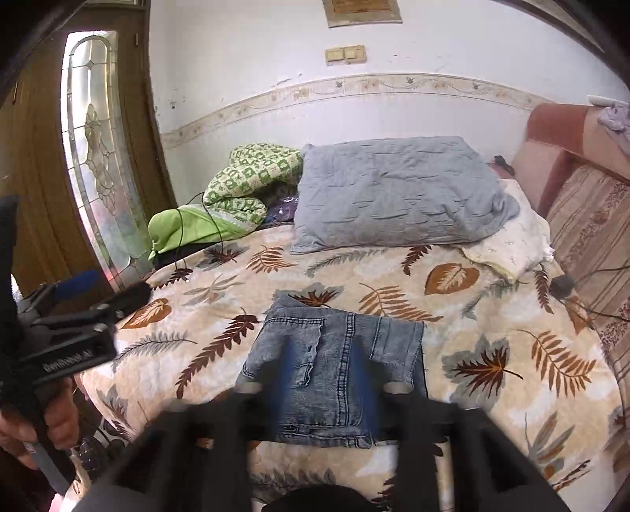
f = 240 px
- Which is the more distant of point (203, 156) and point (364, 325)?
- Point (203, 156).
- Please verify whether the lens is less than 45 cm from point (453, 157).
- No.
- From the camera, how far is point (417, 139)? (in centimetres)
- 65.2 cm.
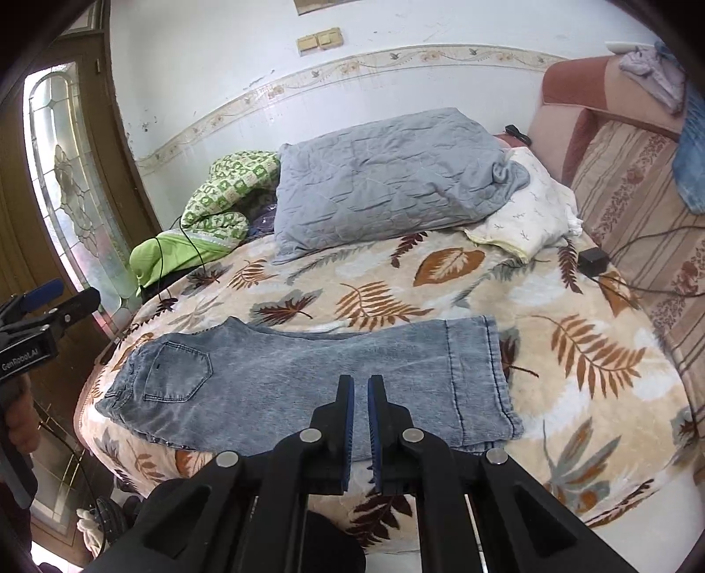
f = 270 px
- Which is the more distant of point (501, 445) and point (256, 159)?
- Point (256, 159).
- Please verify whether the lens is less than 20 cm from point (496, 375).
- No.
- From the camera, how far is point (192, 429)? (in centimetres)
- 29.2 cm.
